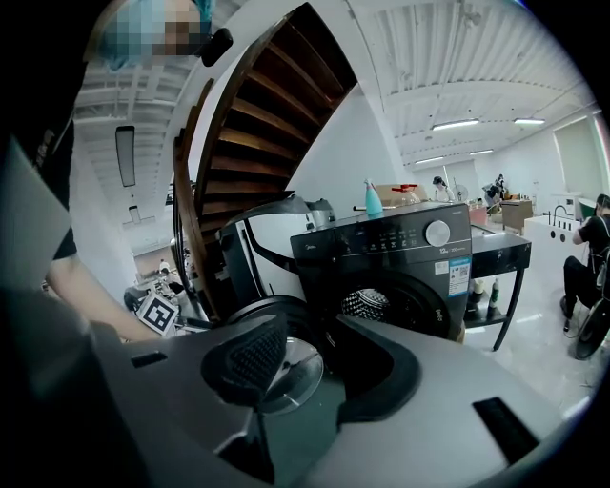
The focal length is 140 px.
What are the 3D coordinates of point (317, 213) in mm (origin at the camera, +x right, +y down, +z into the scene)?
(102, -322, 1429)

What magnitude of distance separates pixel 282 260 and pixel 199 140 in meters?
1.429

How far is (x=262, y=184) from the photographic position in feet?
5.949

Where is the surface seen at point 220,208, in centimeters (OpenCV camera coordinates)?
(-104.3, -43.7, 153.6)

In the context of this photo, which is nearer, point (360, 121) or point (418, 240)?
point (418, 240)

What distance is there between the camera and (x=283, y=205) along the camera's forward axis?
0.828 metres

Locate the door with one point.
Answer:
(287,371)

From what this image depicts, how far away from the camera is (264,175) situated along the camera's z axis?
1.676m

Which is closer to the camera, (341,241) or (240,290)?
(341,241)

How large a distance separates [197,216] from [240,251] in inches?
39.26

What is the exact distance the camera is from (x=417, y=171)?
178.83 inches

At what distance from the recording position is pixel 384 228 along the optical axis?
0.362 metres

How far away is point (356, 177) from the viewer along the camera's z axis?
1636 mm

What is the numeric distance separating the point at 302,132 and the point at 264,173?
720 millimetres

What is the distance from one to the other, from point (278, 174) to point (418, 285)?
75.52 inches

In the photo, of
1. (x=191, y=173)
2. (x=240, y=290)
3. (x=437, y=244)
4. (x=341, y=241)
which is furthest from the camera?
(x=191, y=173)

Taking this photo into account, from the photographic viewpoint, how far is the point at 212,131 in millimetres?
875

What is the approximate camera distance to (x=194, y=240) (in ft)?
4.266
